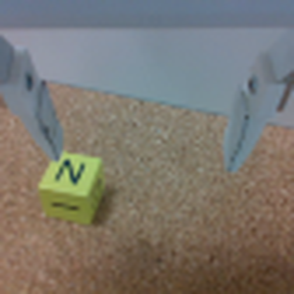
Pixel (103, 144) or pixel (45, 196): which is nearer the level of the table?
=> pixel (103, 144)
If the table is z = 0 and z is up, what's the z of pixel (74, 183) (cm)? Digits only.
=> 3.4
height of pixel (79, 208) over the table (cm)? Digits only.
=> 1.9
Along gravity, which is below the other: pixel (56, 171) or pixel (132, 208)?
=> pixel (132, 208)
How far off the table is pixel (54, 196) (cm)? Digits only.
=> 2.7
